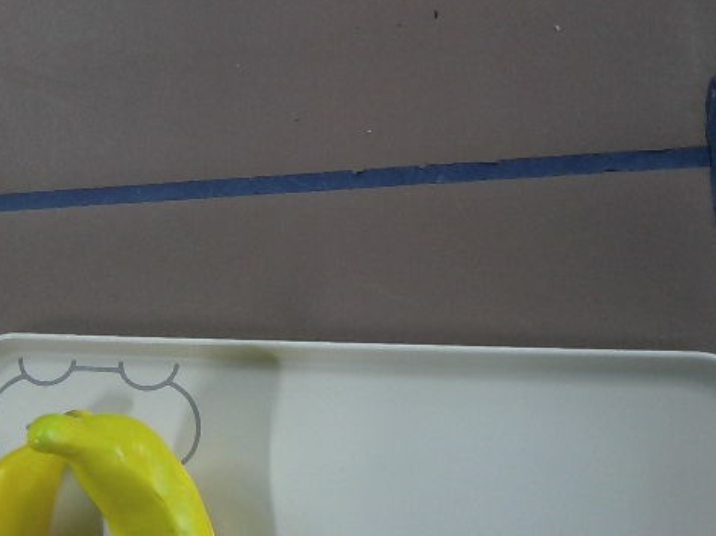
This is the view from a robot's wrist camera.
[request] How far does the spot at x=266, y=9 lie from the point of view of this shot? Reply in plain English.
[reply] The spot at x=266, y=9 appears at a camera distance of 382 mm.
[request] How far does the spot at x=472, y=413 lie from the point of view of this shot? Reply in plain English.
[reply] The spot at x=472, y=413 appears at a camera distance of 315 mm.
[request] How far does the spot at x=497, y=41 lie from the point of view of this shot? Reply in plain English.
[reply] The spot at x=497, y=41 appears at a camera distance of 354 mm.
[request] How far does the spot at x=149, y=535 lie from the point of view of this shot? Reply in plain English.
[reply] The spot at x=149, y=535 appears at a camera distance of 288 mm.
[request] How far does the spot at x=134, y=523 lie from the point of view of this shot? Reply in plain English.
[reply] The spot at x=134, y=523 appears at a camera distance of 287 mm.
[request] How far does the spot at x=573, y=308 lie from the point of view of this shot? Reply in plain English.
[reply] The spot at x=573, y=308 appears at a camera distance of 319 mm.
